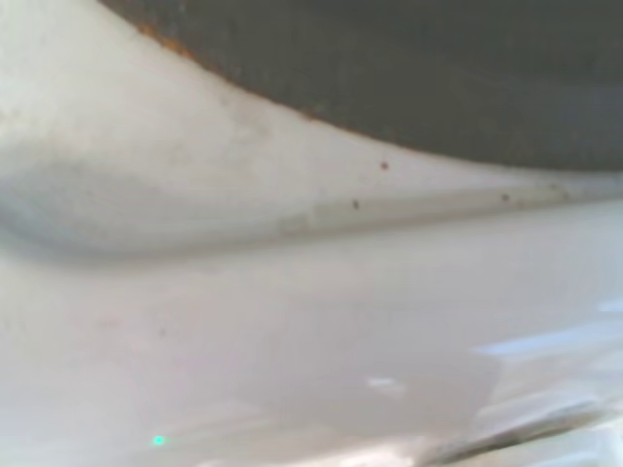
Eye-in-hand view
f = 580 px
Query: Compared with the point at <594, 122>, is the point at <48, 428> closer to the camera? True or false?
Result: True
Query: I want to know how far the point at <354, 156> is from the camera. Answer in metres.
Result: The depth is 0.093 m.
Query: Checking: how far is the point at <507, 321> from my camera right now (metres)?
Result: I'd say 0.091 m.
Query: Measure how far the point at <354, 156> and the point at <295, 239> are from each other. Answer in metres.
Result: About 0.018 m apart.
